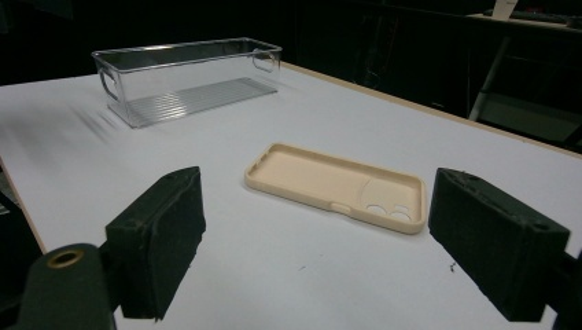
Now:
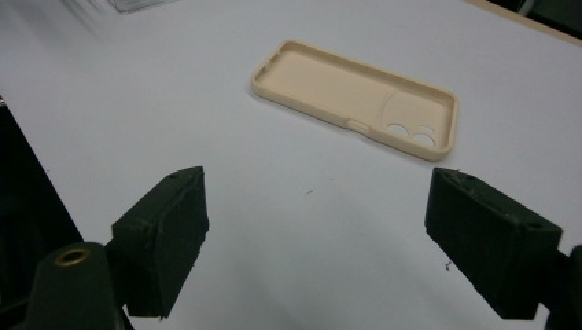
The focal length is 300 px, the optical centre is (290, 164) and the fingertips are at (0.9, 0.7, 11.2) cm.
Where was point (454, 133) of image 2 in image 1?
[425, 208]
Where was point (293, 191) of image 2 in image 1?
[286, 268]
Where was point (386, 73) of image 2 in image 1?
[360, 164]
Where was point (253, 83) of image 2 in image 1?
[246, 177]
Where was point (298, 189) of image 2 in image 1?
[291, 265]
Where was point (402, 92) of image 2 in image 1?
[376, 179]
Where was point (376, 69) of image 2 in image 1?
[351, 161]
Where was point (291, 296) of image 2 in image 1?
out of view
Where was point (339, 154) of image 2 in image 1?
[327, 233]
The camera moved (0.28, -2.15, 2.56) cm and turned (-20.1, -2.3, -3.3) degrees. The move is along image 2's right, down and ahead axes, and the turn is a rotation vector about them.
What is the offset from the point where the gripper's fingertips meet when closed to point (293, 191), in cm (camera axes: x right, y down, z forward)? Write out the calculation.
Match in image 1: (286, 268)
Lens distortion: small
With the camera's turn undone = (286, 268) rotated by (20.1, 2.3, 3.3) degrees = (295, 159)
Parallax in y = 159 − 191 = -32 px
Pixels from centre = 159 − 164 = -5 px
Depth = (focal length × move down − pixels from centre × move ahead) ÷ parallax = (300 × (-2.15) − (-5) × 2.56) ÷ (-32) = (-645 − (-12.8)) ÷ (-32) = -632.2 ÷ (-32) = 19.8 cm
Right of the camera = (x − centre x) × depth ÷ focal length = (293 − 290) × 19.8 ÷ 300 = 0.2 cm
Down from the camera = (y − centre y) × depth ÷ focal length = (191 − 164) × 19.8 ÷ 300 = 1.8 cm
Offset = (right, down, depth) − fingertips = (0.2, 1.8, 19.8) − (0.9, 0.7, 11.2) = (-0.7, 1.1, 8.6) cm
Would the fingertips close on that exact spot? no
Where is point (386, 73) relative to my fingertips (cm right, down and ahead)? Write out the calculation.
Match in image 1: (360, 164)
Lens distortion: small
With the camera's turn undone = (360, 164) rotated by (20.1, 2.3, 3.3) degrees = (381, 59)
Parallax in y = 59 − 73 = -14 px
Pixels from centre = 59 − 164 = -105 px
Depth = (focal length × move down − pixels from centre × move ahead) ÷ parallax = (300 × (-2.15) − (-105) × 2.56) ÷ (-14) = (-645 − (-268.8)) ÷ (-14) = -376.2 ÷ (-14) = 26.9 cm
Right of the camera = (x − centre x) × depth ÷ focal length = (386 − 290) × 26.9 ÷ 300 = 8.6 cm
Down from the camera = (y − centre y) × depth ÷ focal length = (73 − 164) × 26.9 ÷ 300 = -8.2 cm
Offset = (right, down, depth) − fingertips = (8.6, -8.2, 26.9) − (0.9, 0.7, 11.2) = (7.7, -8.9, 15.7) cm
Would the fingertips close on that exact spot? no
